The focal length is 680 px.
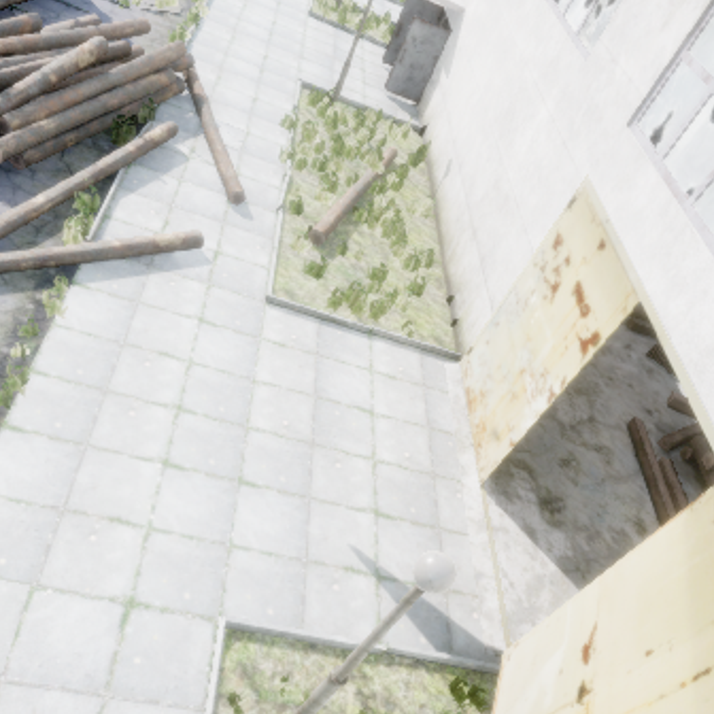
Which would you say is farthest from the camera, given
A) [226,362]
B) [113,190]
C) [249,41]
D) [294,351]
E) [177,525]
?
[249,41]

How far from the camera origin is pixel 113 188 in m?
12.5

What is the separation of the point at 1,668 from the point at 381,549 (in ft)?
15.5

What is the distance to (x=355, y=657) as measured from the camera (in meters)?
5.87

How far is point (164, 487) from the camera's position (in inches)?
336

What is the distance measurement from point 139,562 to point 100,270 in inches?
206

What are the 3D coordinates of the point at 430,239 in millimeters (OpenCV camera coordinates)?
(1681, -2651, 16040)

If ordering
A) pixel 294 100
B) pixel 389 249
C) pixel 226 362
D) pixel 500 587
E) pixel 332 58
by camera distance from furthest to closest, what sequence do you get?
pixel 332 58
pixel 294 100
pixel 389 249
pixel 226 362
pixel 500 587

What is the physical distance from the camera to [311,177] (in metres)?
16.0

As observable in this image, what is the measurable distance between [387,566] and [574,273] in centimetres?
489

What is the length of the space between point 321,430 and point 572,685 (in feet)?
16.7

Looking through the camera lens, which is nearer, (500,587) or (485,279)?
(500,587)

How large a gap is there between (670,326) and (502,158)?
23.5ft

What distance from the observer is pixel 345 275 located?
13609mm

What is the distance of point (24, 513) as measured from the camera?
7.58 metres

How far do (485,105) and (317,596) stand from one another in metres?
11.9

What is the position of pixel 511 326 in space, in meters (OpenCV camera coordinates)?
(2.51, -0.45, 11.24)

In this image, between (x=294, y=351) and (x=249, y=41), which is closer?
(x=294, y=351)

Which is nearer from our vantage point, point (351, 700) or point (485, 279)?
point (351, 700)

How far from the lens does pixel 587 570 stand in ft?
33.4

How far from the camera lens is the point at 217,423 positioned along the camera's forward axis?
31.6ft

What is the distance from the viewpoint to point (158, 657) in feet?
22.9

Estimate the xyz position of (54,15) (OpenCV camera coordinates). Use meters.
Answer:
(-7.21, -8.00, 16.77)
